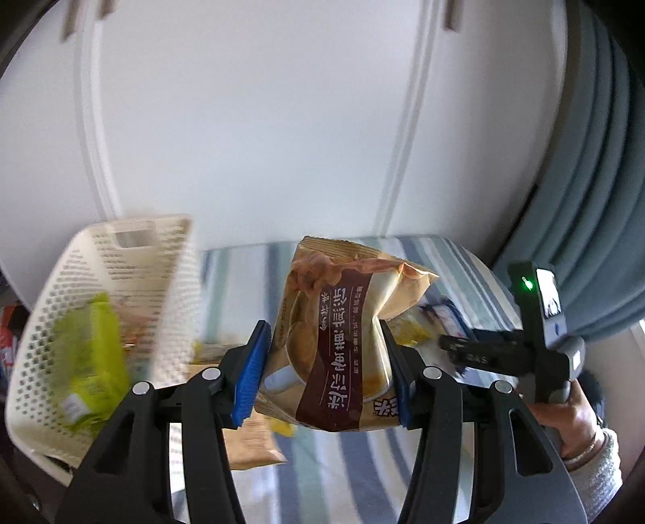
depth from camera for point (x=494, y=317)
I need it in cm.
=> Point (x=494, y=317) sits about 32.5 cm away.
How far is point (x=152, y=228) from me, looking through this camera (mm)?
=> I'd estimate 258 mm.
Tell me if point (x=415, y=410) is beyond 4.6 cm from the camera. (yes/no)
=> Yes
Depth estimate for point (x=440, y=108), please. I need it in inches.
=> Approximately 11.7 in.
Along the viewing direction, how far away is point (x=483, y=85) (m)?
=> 0.270 m, roughly.
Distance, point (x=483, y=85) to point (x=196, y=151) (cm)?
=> Estimated: 46.9 cm.
